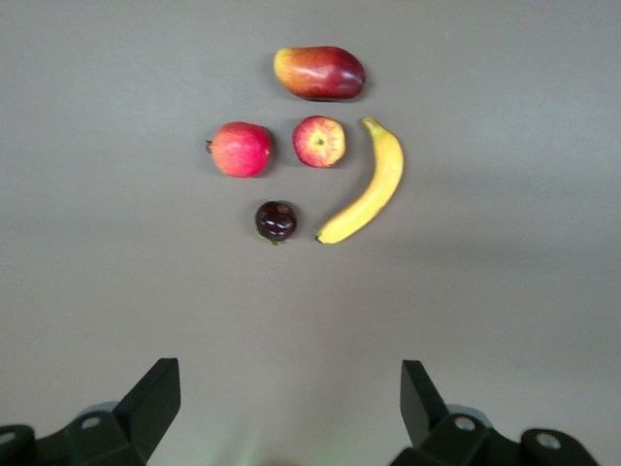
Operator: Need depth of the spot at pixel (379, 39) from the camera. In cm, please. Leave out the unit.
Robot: 51
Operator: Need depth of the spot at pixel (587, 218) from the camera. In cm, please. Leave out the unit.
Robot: 56
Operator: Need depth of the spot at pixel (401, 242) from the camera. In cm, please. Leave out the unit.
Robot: 58
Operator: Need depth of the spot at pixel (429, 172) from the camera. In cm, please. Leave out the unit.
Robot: 55
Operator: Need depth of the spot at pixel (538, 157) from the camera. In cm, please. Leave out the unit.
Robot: 54
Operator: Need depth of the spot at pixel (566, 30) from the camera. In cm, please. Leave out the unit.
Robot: 50
